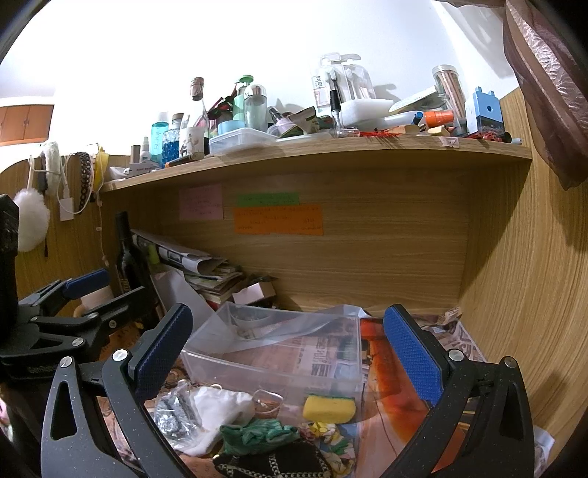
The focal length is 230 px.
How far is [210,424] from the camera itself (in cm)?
19.2

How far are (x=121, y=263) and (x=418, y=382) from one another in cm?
48.4

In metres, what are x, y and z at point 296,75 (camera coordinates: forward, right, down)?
(0.410, 0.019, -0.379)

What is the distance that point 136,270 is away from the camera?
0.374m

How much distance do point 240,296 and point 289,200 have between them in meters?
0.227

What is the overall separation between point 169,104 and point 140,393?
2.409 feet

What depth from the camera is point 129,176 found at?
344 mm

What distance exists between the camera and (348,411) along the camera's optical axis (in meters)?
0.211

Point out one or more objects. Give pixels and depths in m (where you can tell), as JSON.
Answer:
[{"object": "yellow sponge", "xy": [328, 407], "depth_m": 0.220}, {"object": "white cloth pouch", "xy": [217, 408], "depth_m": 0.214}, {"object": "wooden wall", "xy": [532, 276]}, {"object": "clear plastic bin", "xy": [257, 374]}, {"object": "black chain-trimmed bag", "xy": [272, 465]}, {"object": "green cloth", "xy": [257, 435], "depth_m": 0.157}]

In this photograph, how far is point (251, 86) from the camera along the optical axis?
331 mm

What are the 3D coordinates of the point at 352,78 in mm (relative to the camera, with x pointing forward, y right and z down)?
(330, 121, -311)

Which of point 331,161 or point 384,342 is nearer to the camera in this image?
point 331,161

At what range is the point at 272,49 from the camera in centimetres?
41.1

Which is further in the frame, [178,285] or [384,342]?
[178,285]

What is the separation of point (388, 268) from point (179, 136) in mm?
464

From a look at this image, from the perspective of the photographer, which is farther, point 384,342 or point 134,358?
point 384,342

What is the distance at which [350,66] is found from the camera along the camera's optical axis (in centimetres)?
32.2

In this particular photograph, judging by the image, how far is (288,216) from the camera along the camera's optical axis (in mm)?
476
